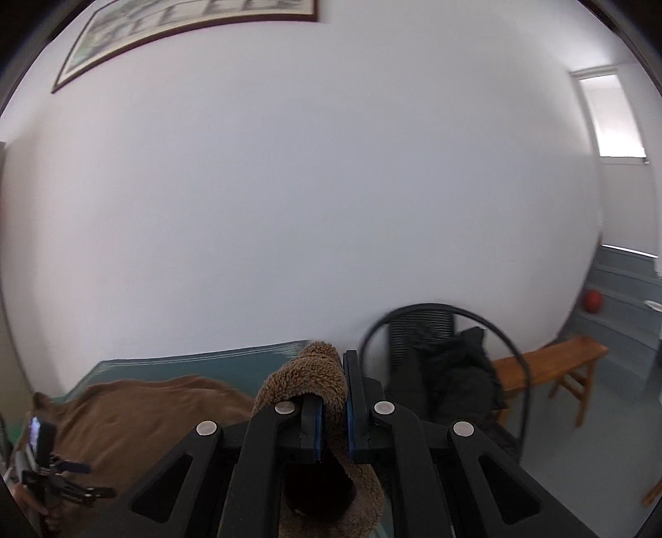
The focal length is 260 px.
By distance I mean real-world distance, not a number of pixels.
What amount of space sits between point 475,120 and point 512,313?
912 mm

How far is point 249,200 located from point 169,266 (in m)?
0.30

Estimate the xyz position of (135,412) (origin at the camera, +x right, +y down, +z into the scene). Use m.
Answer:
(-0.399, 0.251, 0.351)

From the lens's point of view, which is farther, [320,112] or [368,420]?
[320,112]

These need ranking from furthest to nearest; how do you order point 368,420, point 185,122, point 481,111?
point 481,111
point 185,122
point 368,420

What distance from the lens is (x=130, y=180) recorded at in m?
0.53

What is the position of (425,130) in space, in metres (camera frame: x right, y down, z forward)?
(0.315, -0.540, 0.714)

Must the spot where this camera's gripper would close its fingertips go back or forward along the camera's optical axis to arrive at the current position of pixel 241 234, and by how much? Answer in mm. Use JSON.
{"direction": "forward", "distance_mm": 542}

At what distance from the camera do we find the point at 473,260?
88.7 centimetres

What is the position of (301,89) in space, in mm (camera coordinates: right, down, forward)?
(-98, -598, 594)

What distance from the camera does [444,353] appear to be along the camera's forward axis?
0.73 meters

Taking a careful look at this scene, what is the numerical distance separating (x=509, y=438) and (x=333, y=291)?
0.70 meters

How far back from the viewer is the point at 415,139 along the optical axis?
28.13 inches

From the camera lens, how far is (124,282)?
0.60 m

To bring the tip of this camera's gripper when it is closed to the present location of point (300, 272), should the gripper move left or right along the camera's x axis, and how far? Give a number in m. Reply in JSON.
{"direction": "left", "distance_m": 0.099}

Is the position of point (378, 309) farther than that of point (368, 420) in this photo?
Yes

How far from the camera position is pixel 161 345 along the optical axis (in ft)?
2.21

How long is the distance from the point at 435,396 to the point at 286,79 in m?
1.04

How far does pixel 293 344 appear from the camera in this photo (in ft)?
2.38

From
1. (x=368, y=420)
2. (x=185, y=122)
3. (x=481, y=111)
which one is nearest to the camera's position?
(x=368, y=420)

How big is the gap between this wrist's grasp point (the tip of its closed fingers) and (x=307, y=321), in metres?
0.66

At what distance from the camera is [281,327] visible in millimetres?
764

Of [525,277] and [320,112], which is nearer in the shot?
[320,112]

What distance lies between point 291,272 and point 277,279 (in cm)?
4.6

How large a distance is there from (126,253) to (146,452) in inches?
23.25

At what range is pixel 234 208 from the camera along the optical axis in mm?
648

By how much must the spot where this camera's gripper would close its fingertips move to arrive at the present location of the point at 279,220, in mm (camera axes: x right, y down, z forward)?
(-152, -225, 560)
